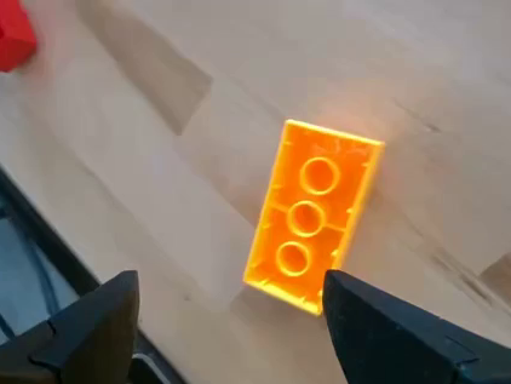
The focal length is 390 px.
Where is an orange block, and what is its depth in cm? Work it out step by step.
Location: (311, 216)
Edges: (288, 302), (334, 131)
Span in the image = sqrt((334 - 288)^2 + (302 - 131)^2) = 177 px
Actual span ≈ 6.3 cm
Depth = focal length * actual span / span in the image = 390 * 6.3 / 177 = 13.9 cm
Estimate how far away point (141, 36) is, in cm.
18.8
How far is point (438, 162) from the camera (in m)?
0.134
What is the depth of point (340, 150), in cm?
13.0
